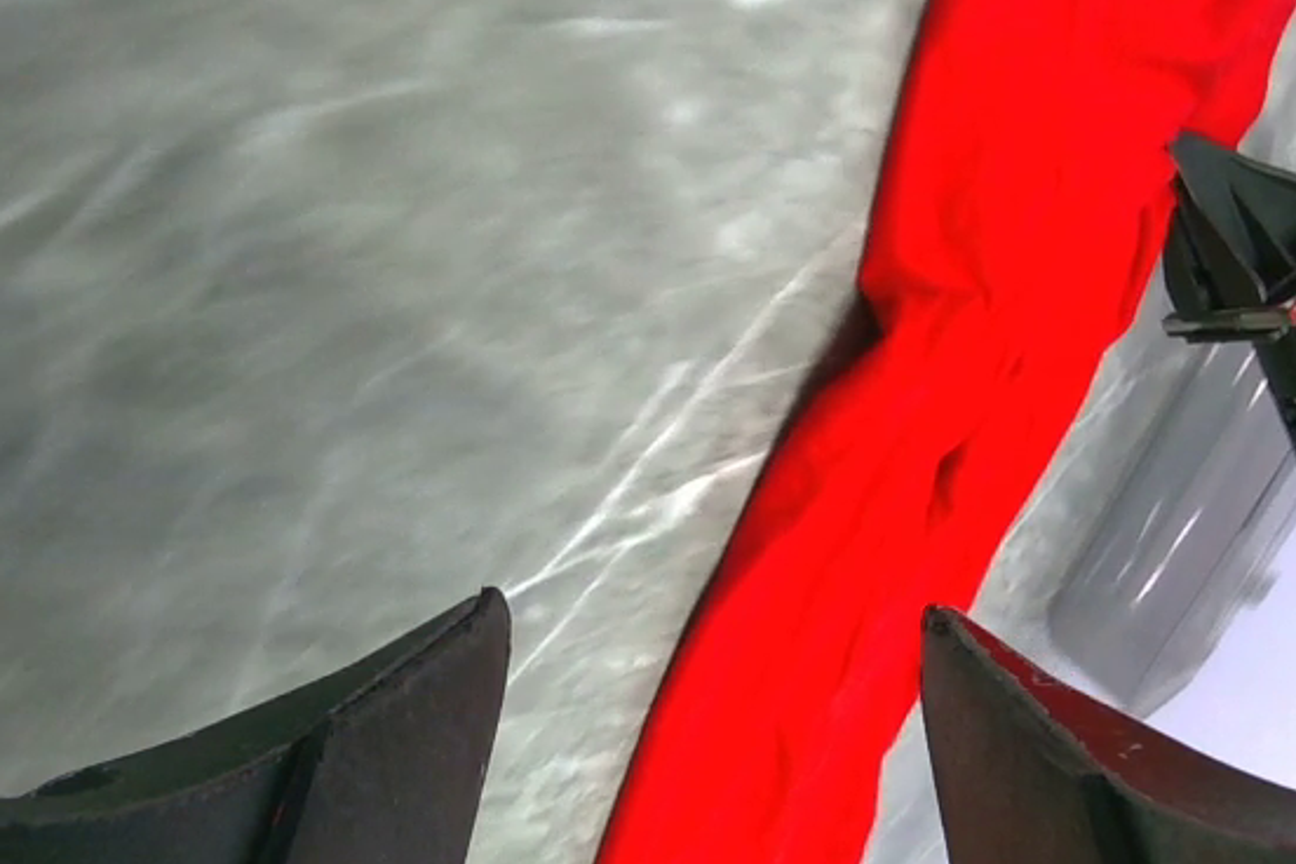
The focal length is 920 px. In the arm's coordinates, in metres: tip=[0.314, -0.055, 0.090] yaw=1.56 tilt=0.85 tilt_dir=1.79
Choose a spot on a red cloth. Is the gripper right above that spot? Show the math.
Red cloth: pixel (1067, 59)
Going straight down, the gripper lands at: (434, 425)
Offset right in the image ≈ 0.218 m
Offset up in the image ≈ 0.035 m
Image right, in the arm's axes = (cos(yaw), sin(yaw)) = (cos(1.56), sin(1.56)) = (0.011, 1.000)
Image up, in the arm's axes = (-sin(yaw), cos(yaw)) = (-1.000, 0.011)
Move = offset right · image right + offset up · image up = 0.218 · (0.011, 1.000) + 0.035 · (-1.000, 0.011) = (-0.033, 0.218) m
New position = tip + move = (0.314, -0.055) + (-0.033, 0.218) = (0.281, 0.163) m
Distance to move = √((-0.033)² + 0.218²) = 0.220 m
Lined up (within 0.02 m)? 0.220 ≥ 0.02, so no
